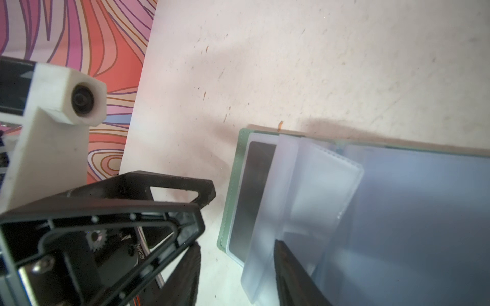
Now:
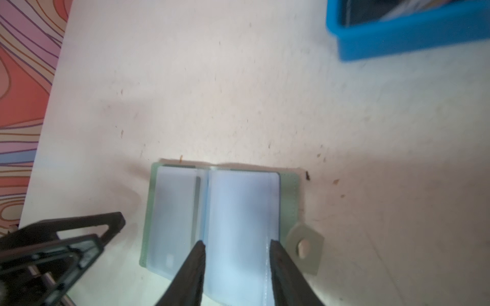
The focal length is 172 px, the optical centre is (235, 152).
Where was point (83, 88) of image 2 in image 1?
[169, 52]
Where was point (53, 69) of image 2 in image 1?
[147, 41]
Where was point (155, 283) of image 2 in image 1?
[234, 273]
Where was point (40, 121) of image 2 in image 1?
[136, 89]
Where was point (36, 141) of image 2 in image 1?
[132, 107]
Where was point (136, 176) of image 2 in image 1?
[219, 144]
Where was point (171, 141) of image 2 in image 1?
[267, 102]
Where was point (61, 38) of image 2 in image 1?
[154, 10]
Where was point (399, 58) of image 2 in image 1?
out of view
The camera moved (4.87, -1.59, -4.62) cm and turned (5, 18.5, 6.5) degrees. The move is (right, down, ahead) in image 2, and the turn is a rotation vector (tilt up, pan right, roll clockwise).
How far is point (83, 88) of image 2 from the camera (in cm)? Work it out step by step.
Match in image 1: (169, 52)
Lens distortion: small, but non-square pixels can throw off triangulation
Estimated depth ≈ 33.0 cm
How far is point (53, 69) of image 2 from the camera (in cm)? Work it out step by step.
Match in image 1: (147, 41)
Lens distortion: small, but non-square pixels can throw off triangulation
Estimated depth ≈ 44.3 cm
